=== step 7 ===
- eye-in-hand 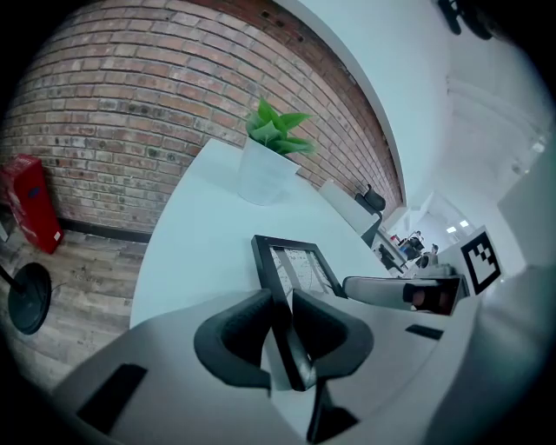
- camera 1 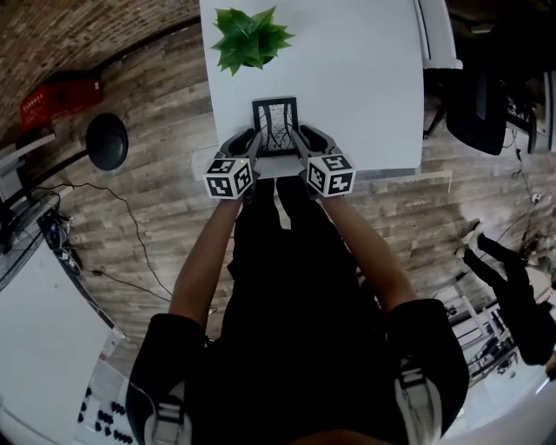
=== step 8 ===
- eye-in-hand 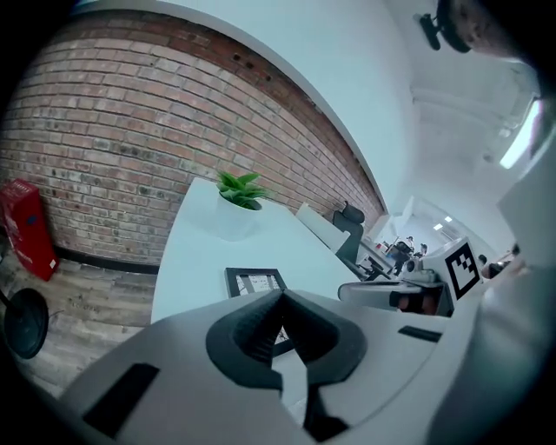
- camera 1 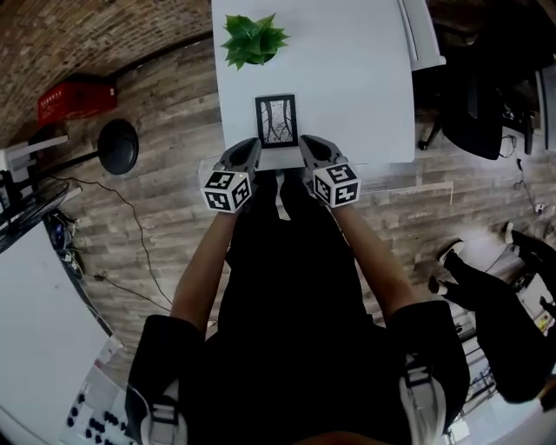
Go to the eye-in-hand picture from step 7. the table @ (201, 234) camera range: 13.4 centimeters
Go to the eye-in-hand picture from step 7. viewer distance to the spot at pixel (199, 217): 14.9 centimeters
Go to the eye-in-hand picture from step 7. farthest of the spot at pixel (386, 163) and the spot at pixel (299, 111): The spot at pixel (386, 163)
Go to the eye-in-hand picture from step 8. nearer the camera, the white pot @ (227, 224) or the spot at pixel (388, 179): The white pot @ (227, 224)
